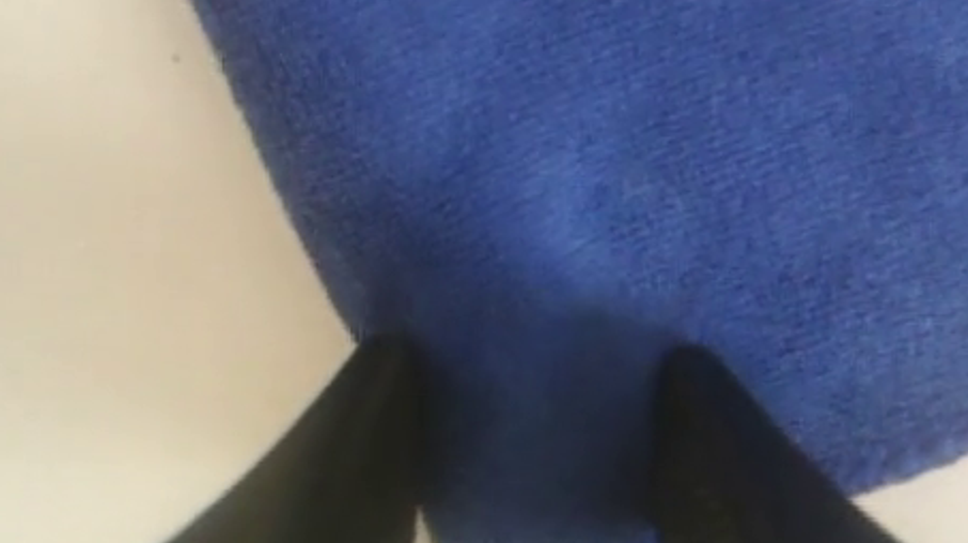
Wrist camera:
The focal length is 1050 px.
Lining the jaws up with the blue towel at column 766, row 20 requires a translation of 1.0 inches to the right and 1.8 inches up.
Along the gripper's pointing direction, the blue towel lies ahead of the fingertips by 0.4 inches.
